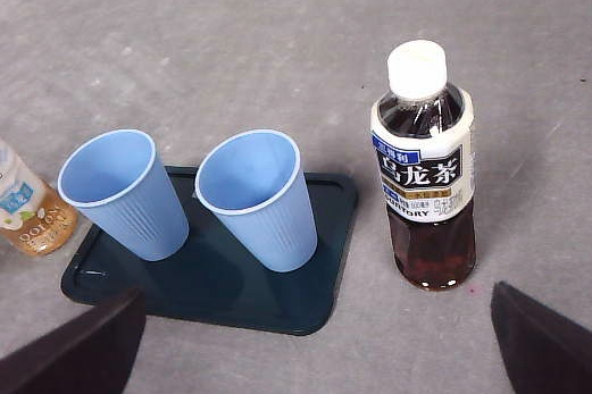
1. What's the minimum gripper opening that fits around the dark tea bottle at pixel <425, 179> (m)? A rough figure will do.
Just about 0.06 m.
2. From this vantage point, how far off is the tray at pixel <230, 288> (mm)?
Maybe 440 mm.
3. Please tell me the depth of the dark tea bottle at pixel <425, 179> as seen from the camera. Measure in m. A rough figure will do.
That's 0.30 m.
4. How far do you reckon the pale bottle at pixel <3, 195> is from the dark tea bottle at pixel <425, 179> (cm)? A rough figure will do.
That's roughly 37 cm.
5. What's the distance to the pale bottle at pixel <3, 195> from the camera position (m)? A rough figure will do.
Maybe 0.45 m.
